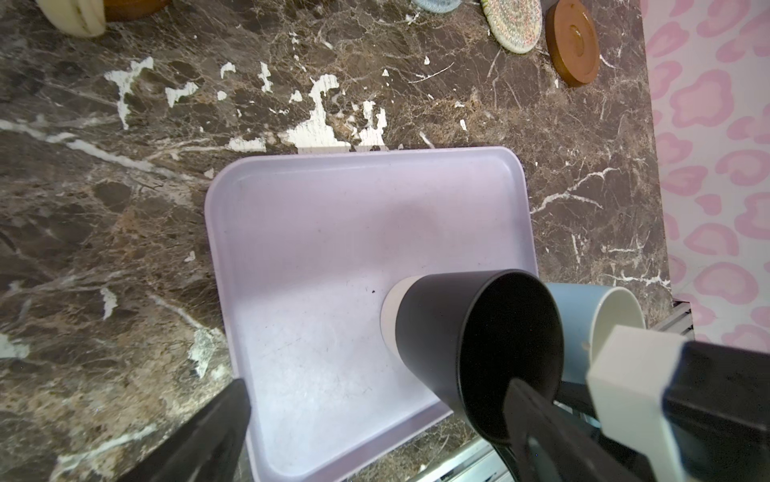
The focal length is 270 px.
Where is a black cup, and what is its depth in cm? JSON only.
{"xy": [453, 317], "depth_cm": 14.2}
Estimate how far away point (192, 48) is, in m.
0.179
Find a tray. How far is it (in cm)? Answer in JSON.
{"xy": [322, 226], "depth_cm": 20.8}
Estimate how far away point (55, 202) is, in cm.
14.7
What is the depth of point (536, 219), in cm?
32.9
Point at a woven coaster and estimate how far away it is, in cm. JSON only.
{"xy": [514, 17], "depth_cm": 31.7}
